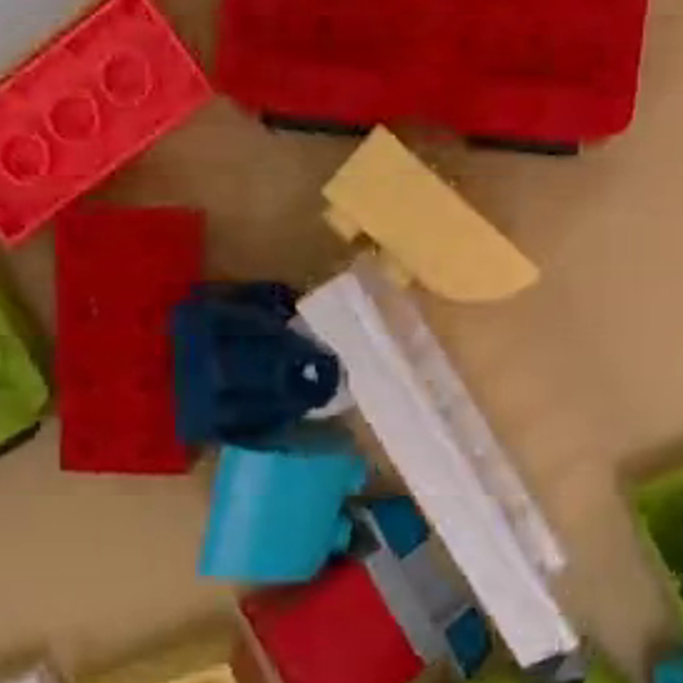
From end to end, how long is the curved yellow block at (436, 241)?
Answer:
Probably 1.8 inches.
